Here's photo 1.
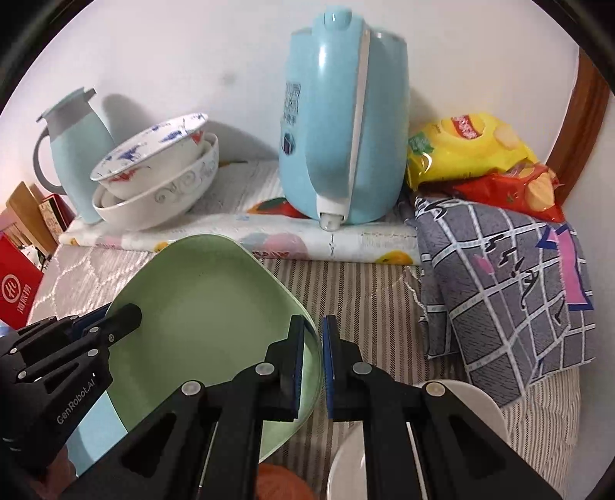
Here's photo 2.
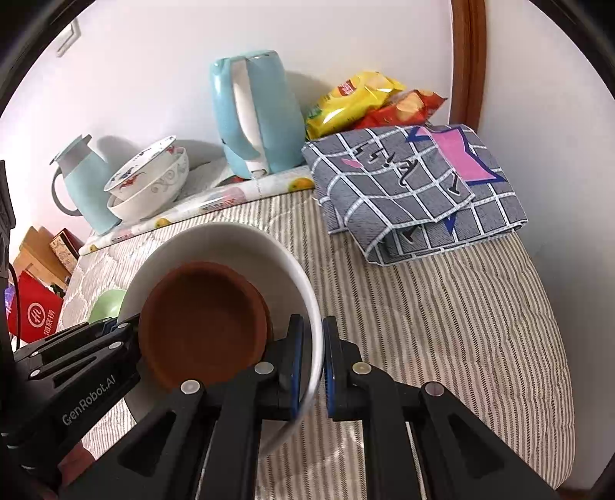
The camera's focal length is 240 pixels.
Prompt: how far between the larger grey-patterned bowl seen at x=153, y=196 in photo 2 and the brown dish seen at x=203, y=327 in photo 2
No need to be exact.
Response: 33 cm

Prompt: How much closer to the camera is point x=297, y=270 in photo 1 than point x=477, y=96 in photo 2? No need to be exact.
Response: 9 cm

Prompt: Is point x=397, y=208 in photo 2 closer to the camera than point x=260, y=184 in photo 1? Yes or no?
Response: Yes

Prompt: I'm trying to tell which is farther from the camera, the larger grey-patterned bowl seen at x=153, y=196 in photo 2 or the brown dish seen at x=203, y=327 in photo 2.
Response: The larger grey-patterned bowl

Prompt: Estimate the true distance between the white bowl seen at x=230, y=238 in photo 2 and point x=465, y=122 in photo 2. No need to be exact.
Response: 57 cm

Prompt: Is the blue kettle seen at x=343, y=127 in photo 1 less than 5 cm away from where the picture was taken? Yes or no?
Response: No

